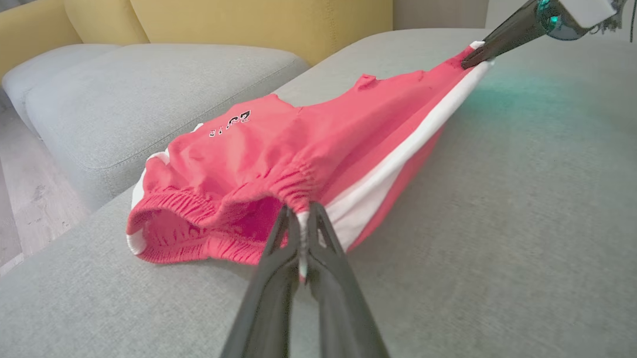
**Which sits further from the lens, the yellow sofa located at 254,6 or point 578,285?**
yellow sofa located at 254,6

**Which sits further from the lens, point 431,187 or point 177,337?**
point 431,187

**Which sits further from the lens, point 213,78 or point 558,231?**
point 213,78

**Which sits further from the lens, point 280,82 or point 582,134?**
point 280,82

